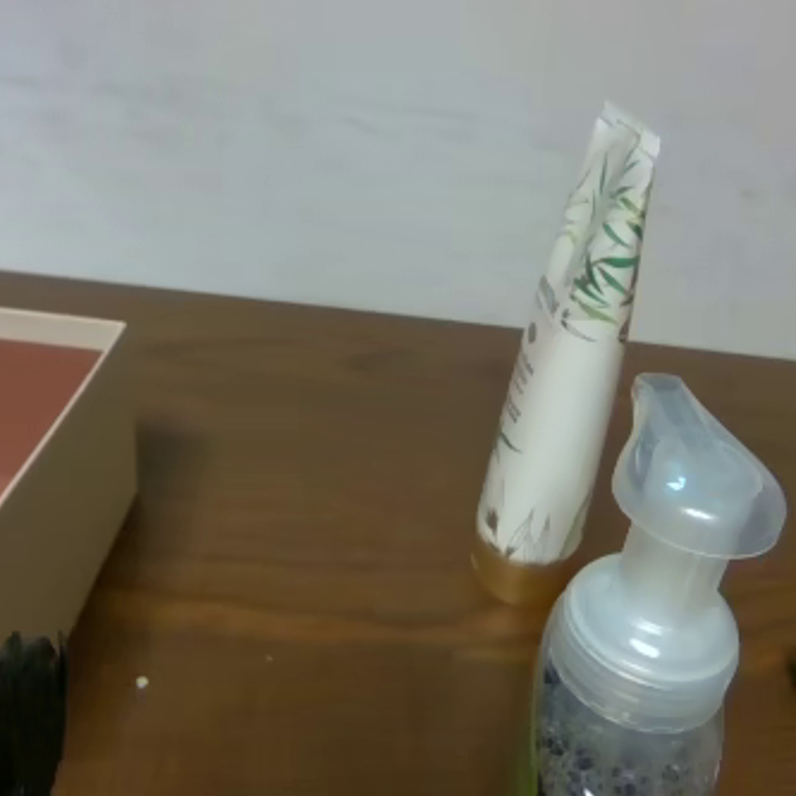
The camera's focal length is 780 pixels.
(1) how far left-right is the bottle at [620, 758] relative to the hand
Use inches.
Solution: 1.5 in to the right.
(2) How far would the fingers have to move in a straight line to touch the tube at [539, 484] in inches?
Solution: Approximately 9.0 in.
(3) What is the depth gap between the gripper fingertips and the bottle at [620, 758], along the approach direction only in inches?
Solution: Approximately 2.0 in.
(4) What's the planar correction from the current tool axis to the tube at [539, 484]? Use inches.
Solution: 1.5 in to the right, 3.4 in down.
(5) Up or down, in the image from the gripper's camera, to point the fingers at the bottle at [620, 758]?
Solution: Down.
